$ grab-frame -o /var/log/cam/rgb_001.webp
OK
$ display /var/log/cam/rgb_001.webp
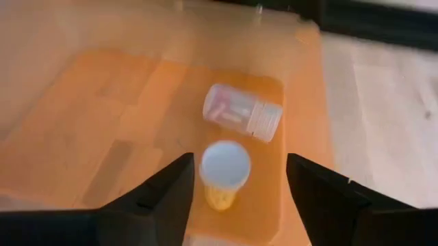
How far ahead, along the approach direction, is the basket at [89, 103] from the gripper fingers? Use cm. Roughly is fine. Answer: ~11 cm
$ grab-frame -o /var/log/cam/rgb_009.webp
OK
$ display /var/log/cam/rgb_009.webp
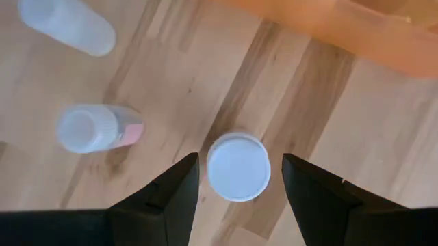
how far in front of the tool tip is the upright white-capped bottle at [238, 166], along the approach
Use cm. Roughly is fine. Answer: ~1 cm
